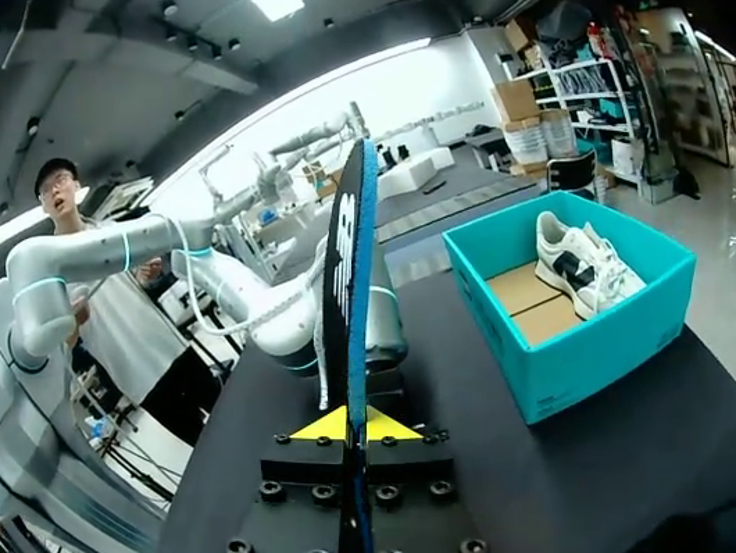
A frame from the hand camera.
In camera coordinates, the point at column 339, row 86 has a depth of 3.720 meters.
A straight line from the point at column 525, row 329 to the point at column 474, row 160 would be 3.657 meters long.
Looking at the point at column 525, row 329 and the point at column 474, row 160, the camera sits closer to the point at column 525, row 329.
The point at column 536, row 313 has a depth from the camera of 0.446 meters.
Of the point at column 417, row 270 and the point at column 518, row 461, the one farther from the camera is the point at column 417, row 270.
From where the picture was taken, the point at column 224, row 506 is about 0.334 meters away.
The actual distance between the point at column 417, row 270 and the point at column 518, row 461 is close to 0.590 meters.
The segment joining the point at column 339, row 86 and the point at column 536, row 313 has a length of 4.448 meters.
